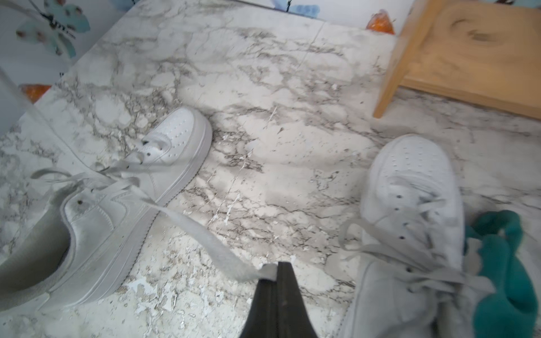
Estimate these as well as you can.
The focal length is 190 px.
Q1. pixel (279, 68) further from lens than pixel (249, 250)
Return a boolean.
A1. true

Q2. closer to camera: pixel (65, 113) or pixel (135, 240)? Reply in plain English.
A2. Between pixel (65, 113) and pixel (135, 240), the one that comes first in depth is pixel (135, 240).

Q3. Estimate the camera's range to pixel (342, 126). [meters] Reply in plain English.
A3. The z-distance from the camera to pixel (342, 126) is 0.296 meters.

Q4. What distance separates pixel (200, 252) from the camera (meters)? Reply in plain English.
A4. From the viewpoint of this photo, pixel (200, 252) is 0.259 meters away.

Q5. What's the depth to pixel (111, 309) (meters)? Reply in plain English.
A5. Pixel (111, 309) sits 0.250 meters from the camera.

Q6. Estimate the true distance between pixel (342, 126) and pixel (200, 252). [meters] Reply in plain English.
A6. The real-world distance between pixel (342, 126) and pixel (200, 252) is approximately 0.270 meters.

